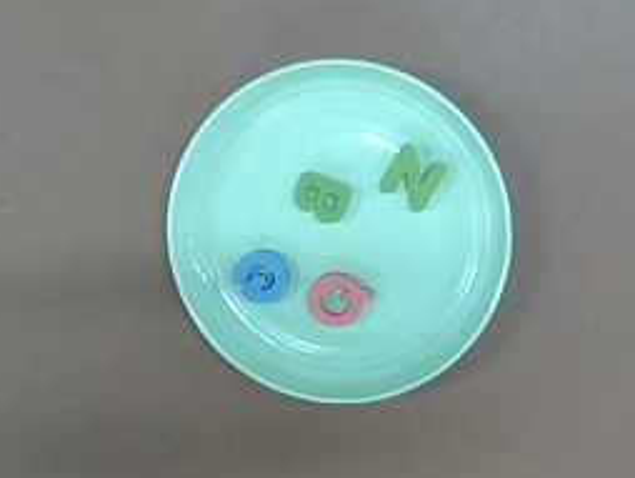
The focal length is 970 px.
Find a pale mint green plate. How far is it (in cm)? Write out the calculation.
Position in the image: (338, 168)
Opposite edges: (168, 231), (511, 231)
Size in the image = 511 - 168 = 343 px
Real size ~ 19.8 cm
Depth = focal length * real size / size in the image = 970 * 19.8 / 343 = 56.0 cm
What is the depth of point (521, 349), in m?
0.59
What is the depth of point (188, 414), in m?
0.61
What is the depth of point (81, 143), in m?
0.57
